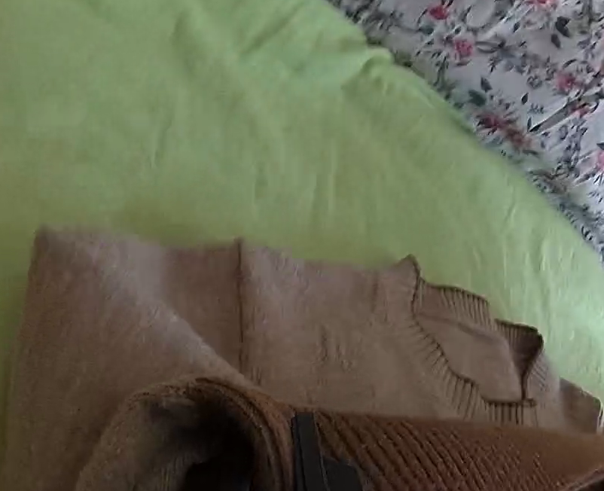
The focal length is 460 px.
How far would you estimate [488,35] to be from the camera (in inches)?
11.75

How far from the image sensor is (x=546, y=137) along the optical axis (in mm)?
335

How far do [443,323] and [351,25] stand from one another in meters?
0.205

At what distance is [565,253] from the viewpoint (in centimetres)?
39.8

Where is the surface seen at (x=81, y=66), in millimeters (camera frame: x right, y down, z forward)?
(-100, -87, 189)

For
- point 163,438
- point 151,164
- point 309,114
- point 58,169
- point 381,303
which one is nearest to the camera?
point 163,438

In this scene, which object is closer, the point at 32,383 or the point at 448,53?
the point at 32,383

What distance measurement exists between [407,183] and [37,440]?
270 mm

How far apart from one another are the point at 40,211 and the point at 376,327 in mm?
161

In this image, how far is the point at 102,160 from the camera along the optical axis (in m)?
0.179

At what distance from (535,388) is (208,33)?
0.313m

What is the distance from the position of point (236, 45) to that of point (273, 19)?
0.106 ft

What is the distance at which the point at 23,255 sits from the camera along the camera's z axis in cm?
13.4

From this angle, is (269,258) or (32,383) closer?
(32,383)

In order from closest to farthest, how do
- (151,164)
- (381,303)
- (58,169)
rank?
(58,169)
(151,164)
(381,303)

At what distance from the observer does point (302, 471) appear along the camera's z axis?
0.087 metres

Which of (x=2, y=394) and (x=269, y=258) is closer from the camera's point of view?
(x=2, y=394)

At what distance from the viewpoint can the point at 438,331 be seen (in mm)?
255

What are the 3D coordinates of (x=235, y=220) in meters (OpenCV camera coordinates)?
(-0.030, -0.012, 0.210)

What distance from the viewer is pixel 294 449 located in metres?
0.096

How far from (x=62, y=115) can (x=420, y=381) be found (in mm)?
211

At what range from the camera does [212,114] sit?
228 mm

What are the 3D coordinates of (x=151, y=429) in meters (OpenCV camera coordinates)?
(-0.033, 0.040, 0.094)
